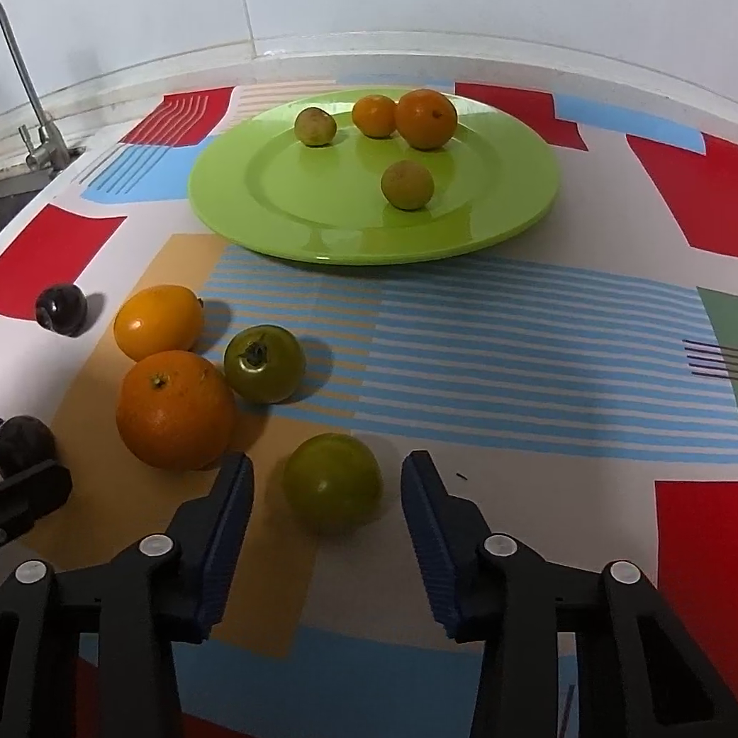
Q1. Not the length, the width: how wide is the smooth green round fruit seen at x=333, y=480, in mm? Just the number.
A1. 28

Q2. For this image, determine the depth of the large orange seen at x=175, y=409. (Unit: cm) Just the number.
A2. 12.3

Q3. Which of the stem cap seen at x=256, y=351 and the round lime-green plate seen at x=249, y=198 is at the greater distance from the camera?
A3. round lime-green plate

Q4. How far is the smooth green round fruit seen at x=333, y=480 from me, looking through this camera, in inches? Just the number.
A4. 4.4

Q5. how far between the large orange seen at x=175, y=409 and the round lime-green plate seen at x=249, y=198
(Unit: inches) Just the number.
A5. 5.6

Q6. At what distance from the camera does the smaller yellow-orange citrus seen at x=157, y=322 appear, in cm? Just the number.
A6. 15.5

